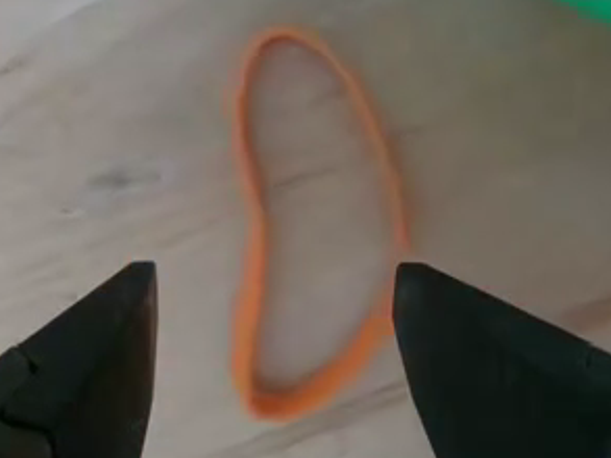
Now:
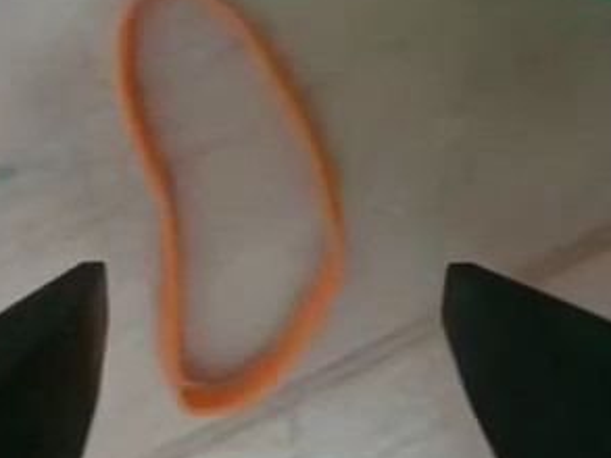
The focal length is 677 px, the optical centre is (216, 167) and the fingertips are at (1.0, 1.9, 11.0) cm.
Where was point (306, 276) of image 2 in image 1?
[372, 301]
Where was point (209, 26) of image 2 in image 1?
[318, 72]
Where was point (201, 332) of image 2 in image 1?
[273, 344]
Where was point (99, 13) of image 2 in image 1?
[224, 55]
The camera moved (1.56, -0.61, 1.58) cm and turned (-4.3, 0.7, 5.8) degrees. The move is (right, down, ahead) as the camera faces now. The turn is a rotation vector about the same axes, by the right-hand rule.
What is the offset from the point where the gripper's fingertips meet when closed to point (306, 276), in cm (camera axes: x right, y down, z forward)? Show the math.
Match in image 1: (372, 301)
Lens distortion: small
Corrected for the turn = (372, 301) rotated by (4.3, -0.7, -5.8) degrees = (372, 233)
Parallax in x = 372 - 306 = 66 px
Pixels from centre = 372 - 216 = 156 px
Depth = (focal length * move right - pixels from centre * move ahead) / parallax = (677 * 1.56 - 156 * 1.58) / 66 = (1056.12 - 246.48) / 66 = 809.64 / 66 = 12.3 cm
Right of the camera = (x - centre x) * depth / focal length = (306 - 216) * 12.3 / 677 = 1.6 cm
Down from the camera = (y - centre y) * depth / focal length = (276 - 167) * 12.3 / 677 = 2.0 cm
Offset = (right, down, depth) - fingertips = (1.6, 2.0, 12.3) - (1.0, 1.9, 11.0) = (0.6, 0.1, 1.3) cm
Would the fingertips close on that exact spot? maybe
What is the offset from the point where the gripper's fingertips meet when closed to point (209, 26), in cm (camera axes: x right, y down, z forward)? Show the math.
Match in image 1: (318, 72)
Lens distortion: small
Corrected for the turn = (318, 72) rotated by (4.3, -0.7, -5.8) degrees = (298, 10)
Parallax in x = 298 - 209 = 89 px
Pixels from centre = 298 - 216 = 82 px
Depth = (focal length * move right - pixels from centre * move ahead) / parallax = (677 * 1.56 - 82 * 1.58) / 89 = (1056.12 - 129.56) / 89 = 926.56 / 89 = 10.4 cm
Right of the camera = (x - centre x) * depth / focal length = (209 - 216) * 10.4 / 677 = -0.1 cm
Down from the camera = (y - centre y) * depth / focal length = (26 - 167) * 10.4 / 677 = -2.2 cm
Offset = (right, down, depth) - fingertips = (-0.1, -2.2, 10.4) - (1.0, 1.9, 11.0) = (-1.1, -4.1, -0.6) cm
Would the fingertips close on that exact spot? no
